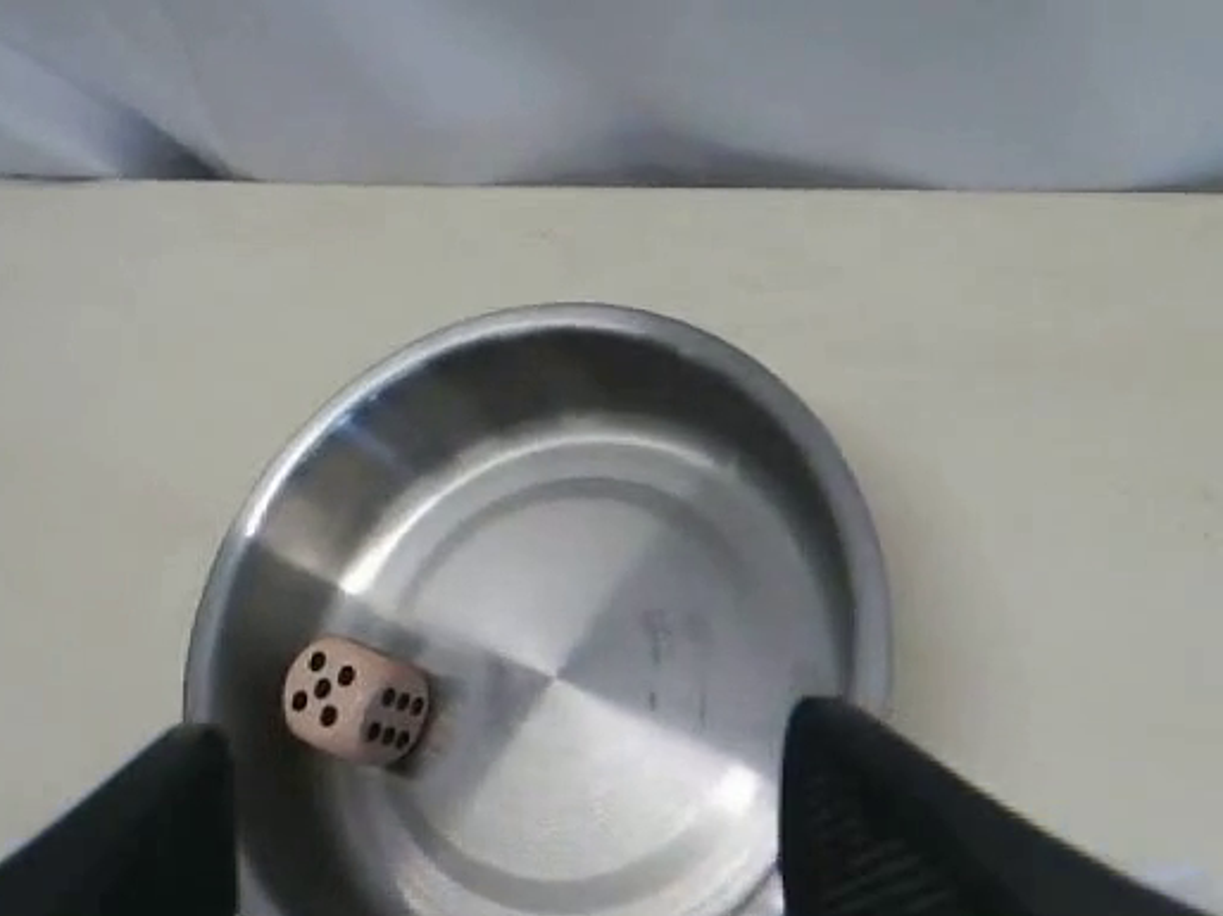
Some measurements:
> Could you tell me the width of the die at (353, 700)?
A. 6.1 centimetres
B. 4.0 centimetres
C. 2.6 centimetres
B
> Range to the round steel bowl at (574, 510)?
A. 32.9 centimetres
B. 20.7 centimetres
A
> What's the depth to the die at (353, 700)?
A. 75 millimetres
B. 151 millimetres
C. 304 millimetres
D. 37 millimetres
C
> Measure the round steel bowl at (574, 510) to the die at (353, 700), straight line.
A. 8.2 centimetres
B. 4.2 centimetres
A
